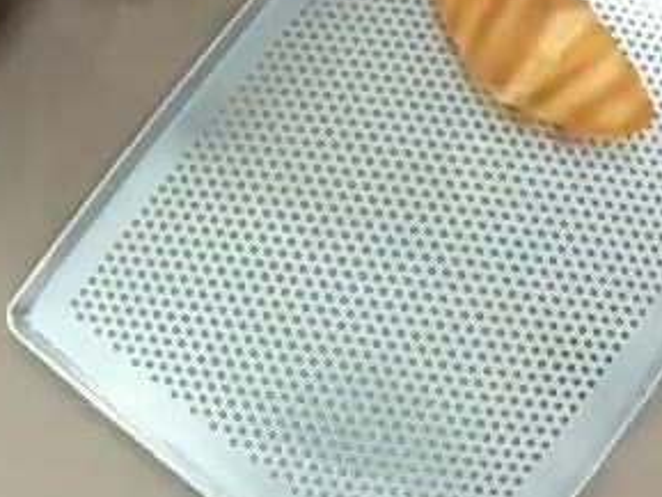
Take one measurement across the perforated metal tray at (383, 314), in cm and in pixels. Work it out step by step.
Physical size ~ 30.8 cm
Edge pixels: (208, 50), (647, 392)
Apparent size = sqrt((647 - 208)**2 + (392 - 50)**2) = 556 px
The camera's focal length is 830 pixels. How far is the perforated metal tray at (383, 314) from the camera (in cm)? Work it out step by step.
Depth = focal length * physical size / apparent size = 830 * 30.8 / 556 = 46.0 cm
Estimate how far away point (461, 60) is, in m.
0.447
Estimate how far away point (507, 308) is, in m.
0.434
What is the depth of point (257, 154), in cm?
45.3
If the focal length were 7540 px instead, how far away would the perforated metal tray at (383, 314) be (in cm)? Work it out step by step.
Depth = focal length * physical size / apparent size = 7540 * 30.8 / 556 = 417.7 cm
